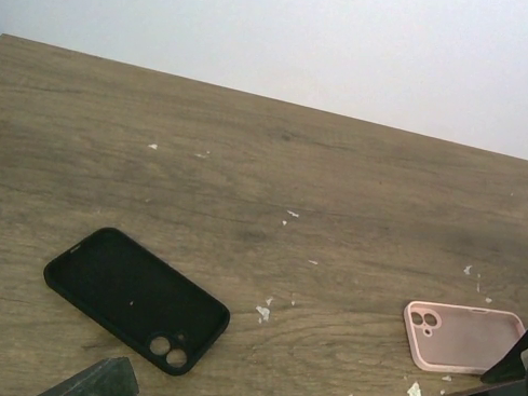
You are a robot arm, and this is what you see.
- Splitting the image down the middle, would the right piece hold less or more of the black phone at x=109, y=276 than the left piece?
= less
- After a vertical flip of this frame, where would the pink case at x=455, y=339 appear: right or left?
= right
